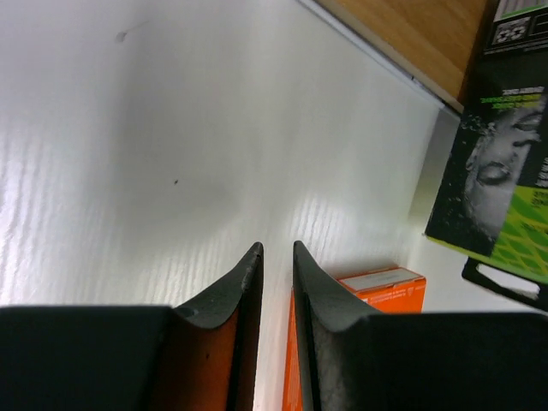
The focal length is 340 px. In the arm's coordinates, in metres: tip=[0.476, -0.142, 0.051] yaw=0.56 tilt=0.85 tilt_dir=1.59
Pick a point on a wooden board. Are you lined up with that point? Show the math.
Wooden board: at (426, 36)
Where the gripper would land, going straight down: (240, 230)
Gap right in the image ≈ 0.119 m
Gap up in the image ≈ 0.111 m
Image right, in the arm's axes = (cos(yaw), sin(yaw)) = (cos(0.56), sin(0.56)) = (0.847, 0.531)
Image up, in the arm's axes = (-sin(yaw), cos(yaw)) = (-0.531, 0.847)
Move = gap right × image right + gap up × image up = 0.119 × (0.847, 0.531) + 0.111 × (-0.531, 0.847) = (0.042, 0.157) m
New position = tip + move = (0.476, -0.142) + (0.042, 0.157) = (0.518, 0.015) m
Distance to move = √(0.042² + 0.157²) = 0.163 m
Lined up (within 0.02 m)? 0.163 ≥ 0.02, so no
